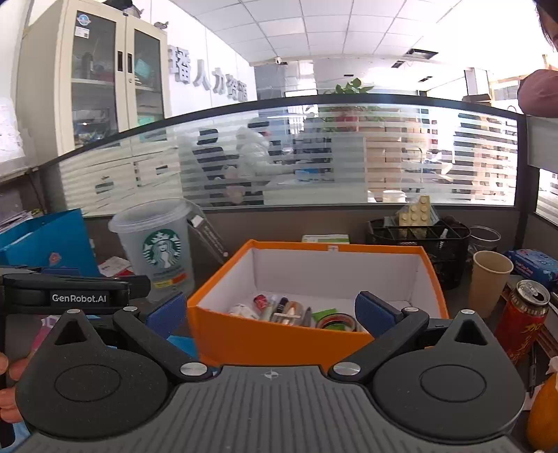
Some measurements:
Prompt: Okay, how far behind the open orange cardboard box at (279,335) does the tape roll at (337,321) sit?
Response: 10.5 centimeters.

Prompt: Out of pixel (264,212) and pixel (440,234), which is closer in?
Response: Pixel (440,234).

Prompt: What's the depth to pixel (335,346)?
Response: 22.1 centimeters.

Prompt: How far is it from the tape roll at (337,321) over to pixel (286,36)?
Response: 405.5 centimeters.

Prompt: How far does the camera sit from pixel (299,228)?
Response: 54.0 centimeters.

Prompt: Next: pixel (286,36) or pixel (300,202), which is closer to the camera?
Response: Pixel (300,202).

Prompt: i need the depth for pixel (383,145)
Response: 45.1 centimeters.

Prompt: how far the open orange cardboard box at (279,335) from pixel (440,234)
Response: 38.6 centimeters.

